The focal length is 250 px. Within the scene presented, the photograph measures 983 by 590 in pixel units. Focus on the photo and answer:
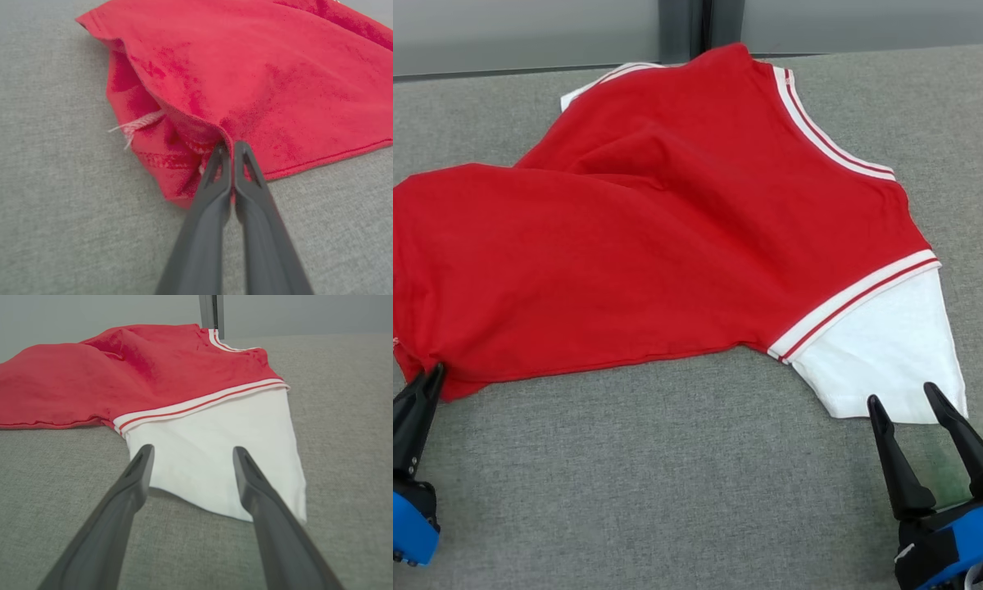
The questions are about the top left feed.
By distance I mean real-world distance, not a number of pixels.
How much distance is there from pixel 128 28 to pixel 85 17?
4.1 cm

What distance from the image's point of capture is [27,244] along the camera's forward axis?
0.12 metres

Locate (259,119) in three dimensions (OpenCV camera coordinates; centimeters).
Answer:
(3.7, -1.7, 14.6)

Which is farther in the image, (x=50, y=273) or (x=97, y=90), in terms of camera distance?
(x=97, y=90)

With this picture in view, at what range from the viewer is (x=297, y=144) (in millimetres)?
147

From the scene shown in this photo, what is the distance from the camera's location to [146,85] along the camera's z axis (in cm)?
13.4

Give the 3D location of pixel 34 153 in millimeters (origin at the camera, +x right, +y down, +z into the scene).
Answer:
(-81, 3, 142)

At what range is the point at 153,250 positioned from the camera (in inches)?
4.60

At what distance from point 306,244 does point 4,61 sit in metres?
0.22

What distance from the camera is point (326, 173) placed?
0.478 feet

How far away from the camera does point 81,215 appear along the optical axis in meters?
0.12

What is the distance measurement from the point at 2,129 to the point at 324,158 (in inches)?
7.23

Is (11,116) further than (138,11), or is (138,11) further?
(138,11)

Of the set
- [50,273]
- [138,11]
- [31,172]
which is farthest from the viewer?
[138,11]

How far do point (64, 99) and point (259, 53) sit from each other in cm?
12.4

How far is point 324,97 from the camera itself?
0.17 meters

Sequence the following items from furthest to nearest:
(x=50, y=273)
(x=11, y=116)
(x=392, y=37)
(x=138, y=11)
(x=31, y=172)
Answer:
(x=392, y=37) → (x=138, y=11) → (x=11, y=116) → (x=31, y=172) → (x=50, y=273)

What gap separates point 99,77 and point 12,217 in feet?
0.33

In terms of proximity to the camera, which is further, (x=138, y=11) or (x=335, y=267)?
(x=138, y=11)

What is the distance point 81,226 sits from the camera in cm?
12.1

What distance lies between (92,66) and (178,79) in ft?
0.27

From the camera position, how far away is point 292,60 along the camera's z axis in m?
0.16

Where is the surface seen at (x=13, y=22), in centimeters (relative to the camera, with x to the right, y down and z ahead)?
(-15.3, -10.4, 22.7)
